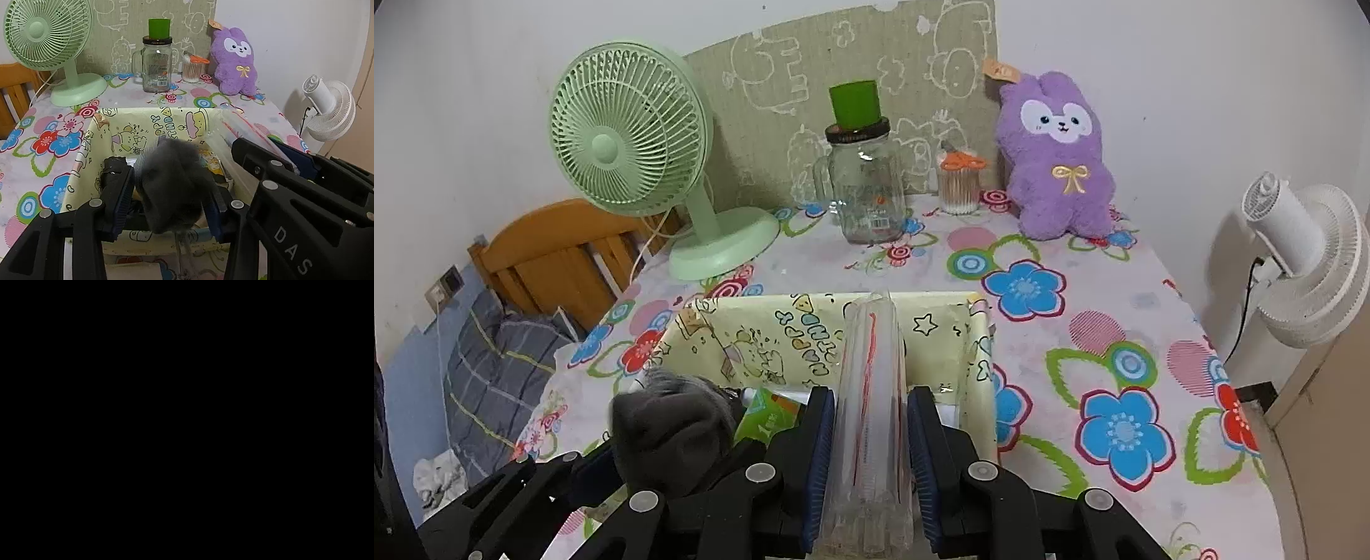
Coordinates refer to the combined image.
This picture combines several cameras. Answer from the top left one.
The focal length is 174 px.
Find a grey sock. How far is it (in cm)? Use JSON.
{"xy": [171, 182], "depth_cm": 7.8}
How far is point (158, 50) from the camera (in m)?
0.378
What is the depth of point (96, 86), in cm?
43.6
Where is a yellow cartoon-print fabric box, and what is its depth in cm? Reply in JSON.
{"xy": [151, 112], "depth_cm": 21.2}
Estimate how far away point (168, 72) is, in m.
0.421
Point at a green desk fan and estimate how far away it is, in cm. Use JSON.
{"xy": [47, 27], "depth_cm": 23.1}
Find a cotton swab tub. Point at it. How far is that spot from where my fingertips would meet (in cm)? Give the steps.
Where the fingertips would meet: at (164, 171), depth ≈ 13.1 cm
Cotton swab tub: at (191, 70), depth ≈ 47.8 cm
Forward = object depth - fingertip depth = 47.8 - 13.1 = 34.7 cm
Right of the fingertips ≈ 7.7 cm
Down from the fingertips ≈ -19.5 cm
Distance = √(forward² + right² + down²) = √(34.7² + 7.7² + (-19.5)²) = 40.5 cm
